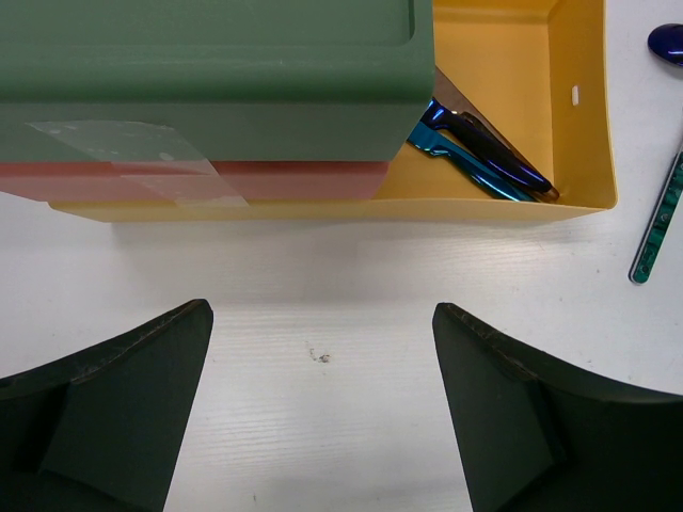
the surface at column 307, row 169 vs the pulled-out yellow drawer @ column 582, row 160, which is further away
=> The pulled-out yellow drawer @ column 582, row 160.
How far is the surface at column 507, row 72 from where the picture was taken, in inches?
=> Roughly 13.4 inches.
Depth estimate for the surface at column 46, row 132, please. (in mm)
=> Roughly 134 millimetres.
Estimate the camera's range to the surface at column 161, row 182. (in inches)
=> Roughly 7.7 inches.
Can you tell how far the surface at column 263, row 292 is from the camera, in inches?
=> Roughly 12.6 inches.
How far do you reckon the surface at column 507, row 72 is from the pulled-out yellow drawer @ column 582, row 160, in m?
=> Roughly 0.100 metres.
